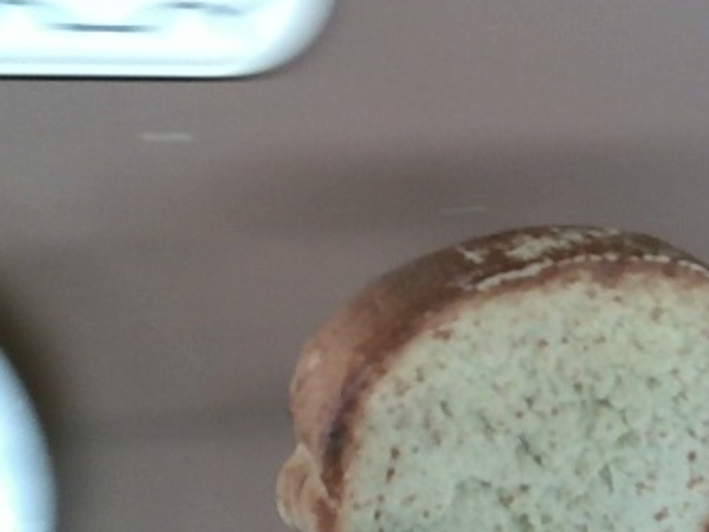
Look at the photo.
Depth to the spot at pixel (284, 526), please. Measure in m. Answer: 0.345m
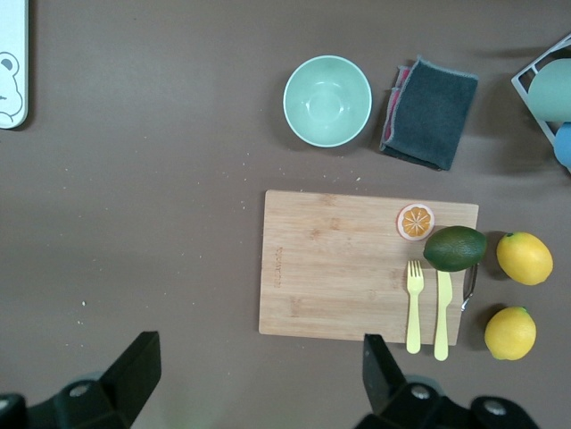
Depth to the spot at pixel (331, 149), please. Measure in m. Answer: 0.527m
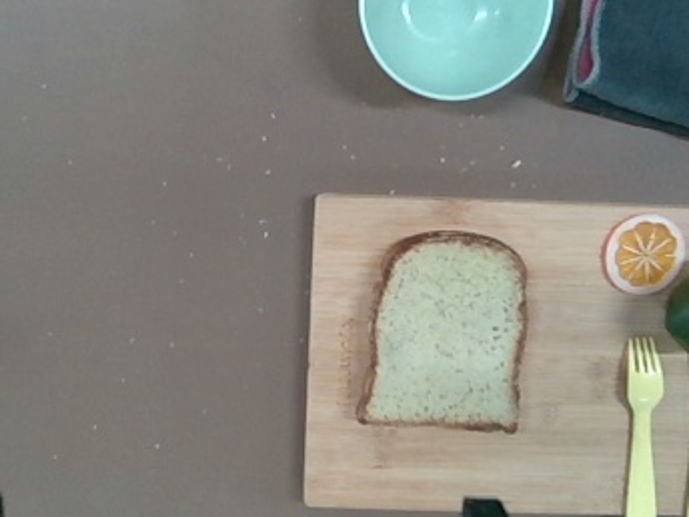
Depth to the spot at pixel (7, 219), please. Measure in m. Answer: 0.539m
